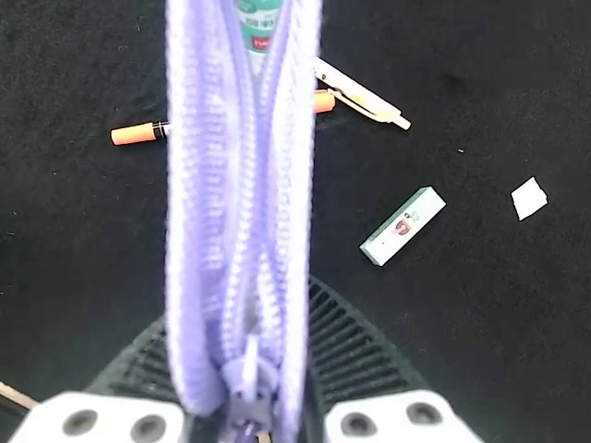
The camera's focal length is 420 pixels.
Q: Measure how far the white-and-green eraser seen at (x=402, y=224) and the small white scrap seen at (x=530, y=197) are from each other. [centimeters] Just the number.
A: 9.8
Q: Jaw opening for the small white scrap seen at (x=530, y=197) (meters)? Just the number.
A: 0.024
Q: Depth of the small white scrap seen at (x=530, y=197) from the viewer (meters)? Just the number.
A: 0.295
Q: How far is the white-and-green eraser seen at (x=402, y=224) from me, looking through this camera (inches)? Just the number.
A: 10.9
